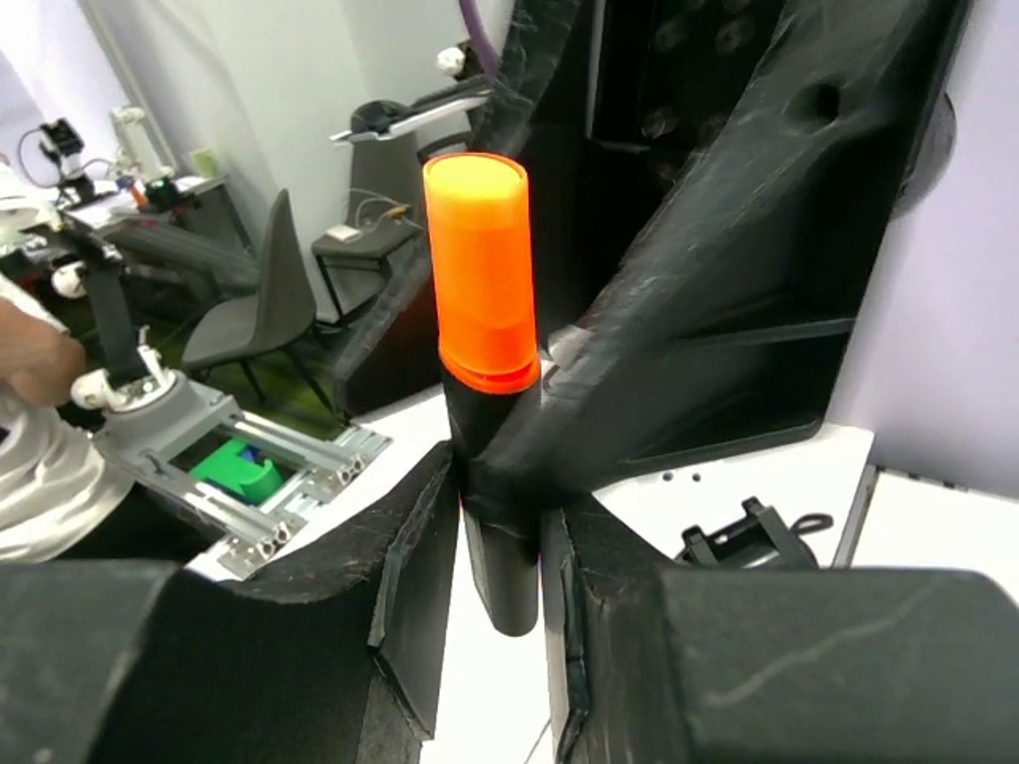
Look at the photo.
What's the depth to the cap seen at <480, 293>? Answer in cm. 9.4 cm
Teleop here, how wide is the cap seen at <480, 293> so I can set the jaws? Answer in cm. 1.5 cm
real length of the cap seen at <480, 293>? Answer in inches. 1.5 in
